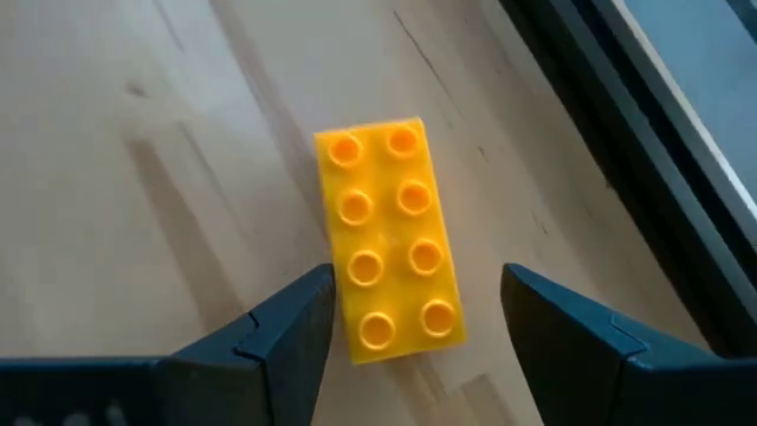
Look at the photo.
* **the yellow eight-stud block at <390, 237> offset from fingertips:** Left by 0.9 cm / up by 1.5 cm / back by 0.3 cm
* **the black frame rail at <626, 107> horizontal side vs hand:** Right
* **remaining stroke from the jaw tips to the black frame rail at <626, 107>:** 3.5 cm
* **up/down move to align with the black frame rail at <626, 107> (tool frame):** Up by 4.5 cm
